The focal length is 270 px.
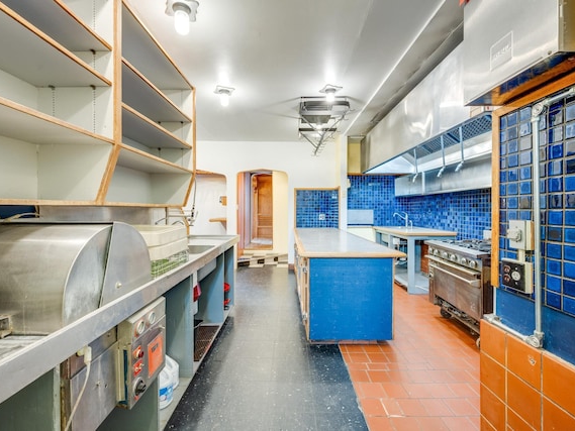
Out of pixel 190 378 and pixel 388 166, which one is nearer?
pixel 190 378

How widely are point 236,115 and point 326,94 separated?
159 cm

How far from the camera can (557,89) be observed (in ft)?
3.28

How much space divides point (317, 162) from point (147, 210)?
3925 mm

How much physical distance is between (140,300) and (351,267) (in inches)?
70.2

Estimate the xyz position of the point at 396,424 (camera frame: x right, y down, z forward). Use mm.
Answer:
(670, 1288, 1656)

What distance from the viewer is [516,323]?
3.94 feet

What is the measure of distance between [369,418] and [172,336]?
1466mm

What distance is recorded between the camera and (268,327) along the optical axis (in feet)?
9.89

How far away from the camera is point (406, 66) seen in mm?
2755

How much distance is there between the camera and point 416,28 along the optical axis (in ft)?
7.19

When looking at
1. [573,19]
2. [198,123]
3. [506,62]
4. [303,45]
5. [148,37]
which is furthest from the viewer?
[198,123]

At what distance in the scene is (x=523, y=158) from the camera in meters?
1.16

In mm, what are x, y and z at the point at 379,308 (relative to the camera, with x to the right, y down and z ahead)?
(859, 872, 2521)

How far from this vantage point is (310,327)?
255cm

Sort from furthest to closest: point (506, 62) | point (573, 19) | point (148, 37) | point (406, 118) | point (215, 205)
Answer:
point (215, 205), point (406, 118), point (148, 37), point (506, 62), point (573, 19)

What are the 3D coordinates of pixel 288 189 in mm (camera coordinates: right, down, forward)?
(17, -564, 5805)

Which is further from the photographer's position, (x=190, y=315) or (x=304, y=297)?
(x=304, y=297)

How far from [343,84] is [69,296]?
325cm

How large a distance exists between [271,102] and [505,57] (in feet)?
10.1

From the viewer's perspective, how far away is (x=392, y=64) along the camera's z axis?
9.05 ft

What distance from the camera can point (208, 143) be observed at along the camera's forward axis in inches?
228
